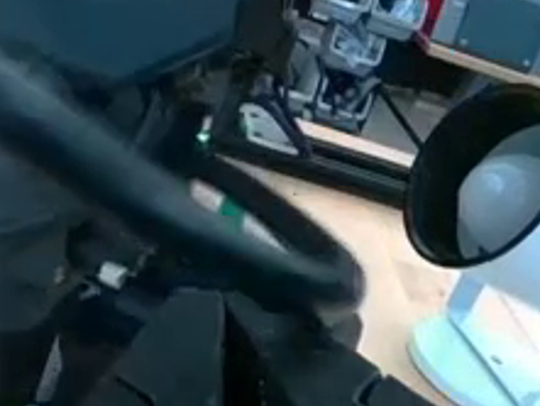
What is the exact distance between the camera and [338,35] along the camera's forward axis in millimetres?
2257

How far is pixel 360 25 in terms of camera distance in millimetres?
2206

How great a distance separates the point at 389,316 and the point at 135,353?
19.39 inches

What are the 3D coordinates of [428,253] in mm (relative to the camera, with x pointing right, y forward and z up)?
(85, 462, -27)

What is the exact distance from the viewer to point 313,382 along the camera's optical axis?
7.6cm

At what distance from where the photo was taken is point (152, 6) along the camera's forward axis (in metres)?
0.155

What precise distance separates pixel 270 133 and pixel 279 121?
0.015 meters

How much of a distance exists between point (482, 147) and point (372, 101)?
1906 mm

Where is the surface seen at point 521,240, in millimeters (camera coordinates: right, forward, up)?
(120, 411, -18)

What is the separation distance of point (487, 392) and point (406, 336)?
0.210ft

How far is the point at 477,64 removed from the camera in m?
2.254

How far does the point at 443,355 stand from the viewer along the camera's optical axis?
0.520 metres

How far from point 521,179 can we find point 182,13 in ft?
1.122

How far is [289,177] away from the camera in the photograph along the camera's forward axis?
73.3cm

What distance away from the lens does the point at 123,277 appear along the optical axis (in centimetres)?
23.7

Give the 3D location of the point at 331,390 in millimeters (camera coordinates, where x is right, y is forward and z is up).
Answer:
(5, 74, -17)

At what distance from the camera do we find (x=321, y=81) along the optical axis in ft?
7.718
